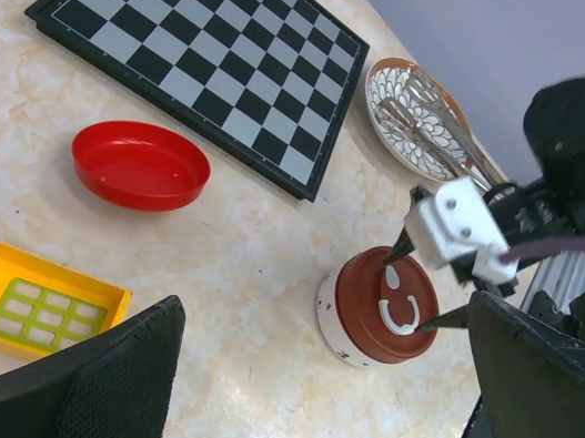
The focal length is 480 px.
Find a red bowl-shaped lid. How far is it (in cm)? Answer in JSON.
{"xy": [142, 166], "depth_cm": 43.5}
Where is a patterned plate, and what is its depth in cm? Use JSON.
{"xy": [387, 74], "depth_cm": 69.4}
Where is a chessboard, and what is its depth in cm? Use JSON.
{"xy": [224, 47], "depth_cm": 53.6}
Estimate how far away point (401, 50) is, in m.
0.80
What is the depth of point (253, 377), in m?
0.43
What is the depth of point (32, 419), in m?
0.07
